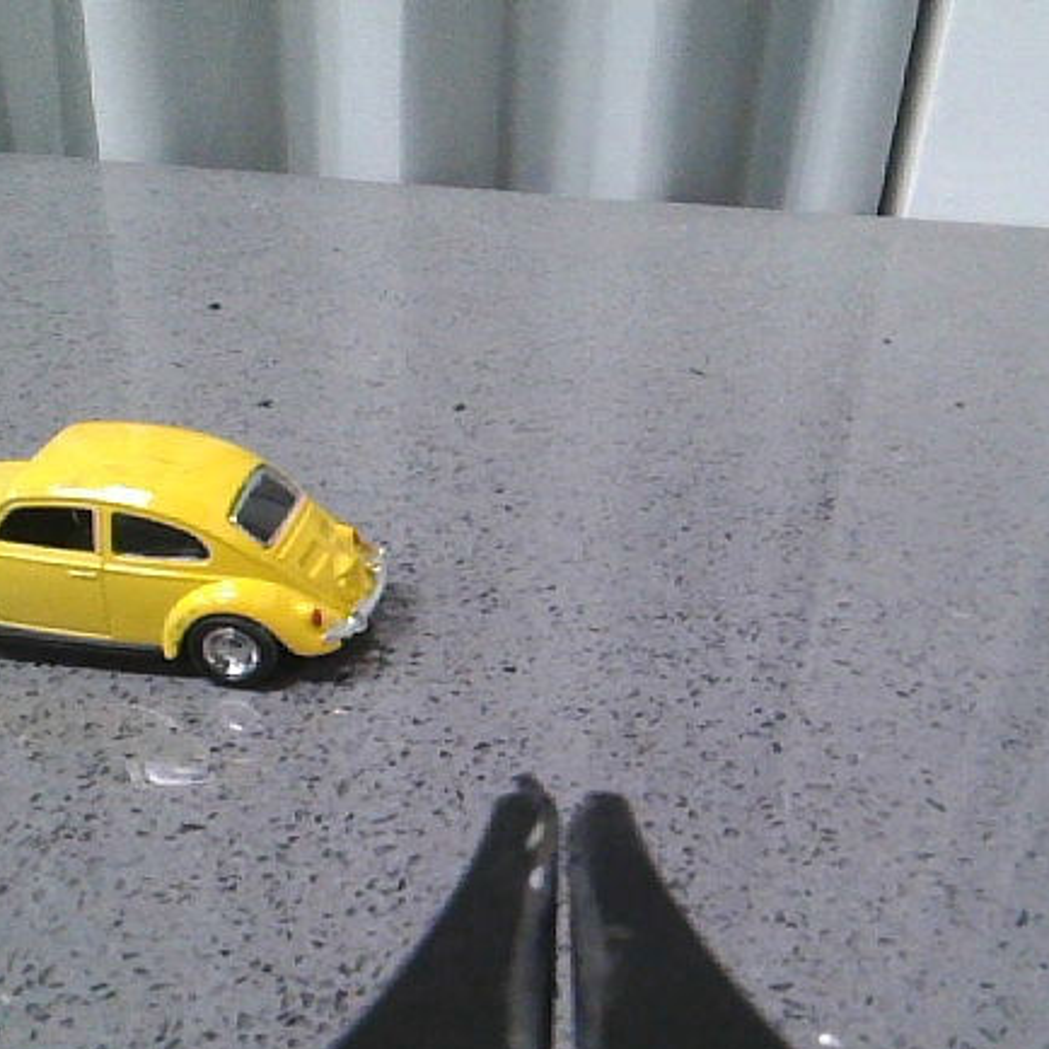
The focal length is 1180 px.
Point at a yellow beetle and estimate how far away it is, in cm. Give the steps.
Location: (134, 532)
Edges: (103, 641), (128, 425)
Span in the image = sqrt((128 - 103)^2 + (641 - 425)^2) = 217 px
True span: about 4.6 cm
Distance = focal length * true span / span in the image = 1180 * 4.6 / 217 = 25.0 cm
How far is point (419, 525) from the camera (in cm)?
31.2
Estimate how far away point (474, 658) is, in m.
0.261
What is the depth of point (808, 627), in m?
0.281
